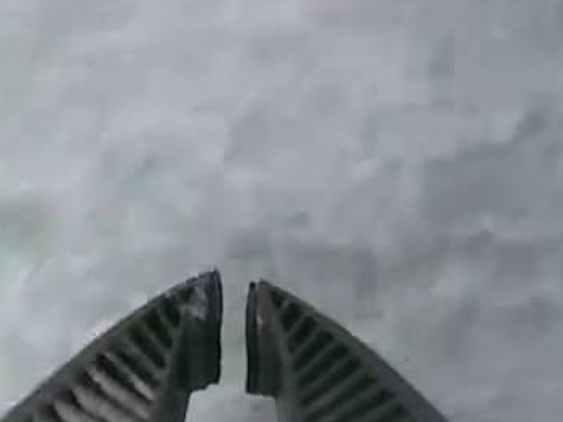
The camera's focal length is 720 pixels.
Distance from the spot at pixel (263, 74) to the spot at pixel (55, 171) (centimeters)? About 5.1 centimeters, straight-line.
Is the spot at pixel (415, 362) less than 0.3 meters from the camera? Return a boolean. true
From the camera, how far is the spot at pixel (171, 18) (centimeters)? 16.6 centimeters or so.
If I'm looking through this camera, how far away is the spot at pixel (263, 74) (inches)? The spot at pixel (263, 74) sits about 6.5 inches away.
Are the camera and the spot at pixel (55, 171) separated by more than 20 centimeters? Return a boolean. false
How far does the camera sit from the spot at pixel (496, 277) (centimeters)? Somewhere near 15.7 centimeters.
